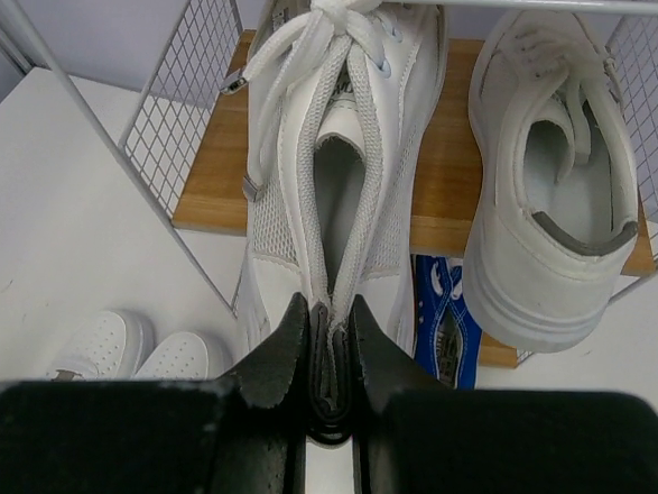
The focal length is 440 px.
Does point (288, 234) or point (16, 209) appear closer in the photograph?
point (288, 234)

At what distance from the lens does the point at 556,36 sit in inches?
8.90

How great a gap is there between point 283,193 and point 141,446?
0.351 feet

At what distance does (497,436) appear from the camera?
1.23 inches

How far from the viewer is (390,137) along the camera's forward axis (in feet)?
0.428

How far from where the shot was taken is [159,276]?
21.13 inches

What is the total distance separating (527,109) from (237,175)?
0.588ft

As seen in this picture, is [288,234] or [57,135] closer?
[288,234]

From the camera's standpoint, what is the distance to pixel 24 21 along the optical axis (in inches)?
6.50

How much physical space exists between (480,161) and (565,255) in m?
0.132

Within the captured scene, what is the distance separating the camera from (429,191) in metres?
0.274

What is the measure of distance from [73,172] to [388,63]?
0.614m

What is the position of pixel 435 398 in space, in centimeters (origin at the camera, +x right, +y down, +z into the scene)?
(0.8, 1.1, 3.3)

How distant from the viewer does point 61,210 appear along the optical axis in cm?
58.9

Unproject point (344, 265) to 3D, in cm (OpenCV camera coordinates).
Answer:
(0.5, 0.5, 12.4)

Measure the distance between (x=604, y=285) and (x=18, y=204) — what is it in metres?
0.684

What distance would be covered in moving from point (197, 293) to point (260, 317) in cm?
39.7

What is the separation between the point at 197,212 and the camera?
0.281m

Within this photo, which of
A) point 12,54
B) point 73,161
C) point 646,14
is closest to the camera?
point 646,14

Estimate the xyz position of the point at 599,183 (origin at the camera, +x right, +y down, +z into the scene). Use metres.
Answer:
(0.127, -0.030, 0.201)

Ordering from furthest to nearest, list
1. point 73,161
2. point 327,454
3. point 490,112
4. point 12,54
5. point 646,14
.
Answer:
point 12,54, point 73,161, point 327,454, point 490,112, point 646,14

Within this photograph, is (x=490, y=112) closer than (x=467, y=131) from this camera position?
Yes

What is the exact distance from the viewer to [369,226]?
0.127 metres
